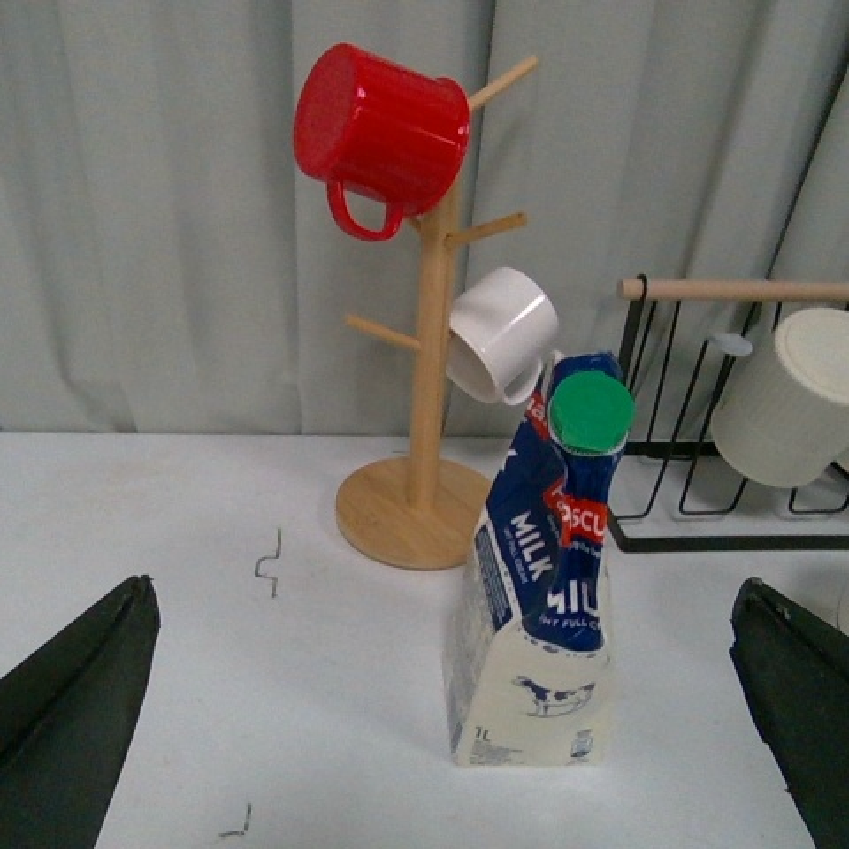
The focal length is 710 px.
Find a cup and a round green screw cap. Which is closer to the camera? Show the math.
Cup: at (381, 131), depth: about 34.7 cm
Round green screw cap: at (589, 407), depth: about 26.6 cm
Comparison: 26.6 < 34.7
Closer: round green screw cap
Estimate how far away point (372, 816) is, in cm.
33.6
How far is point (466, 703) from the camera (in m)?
0.344
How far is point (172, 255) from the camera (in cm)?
50.8
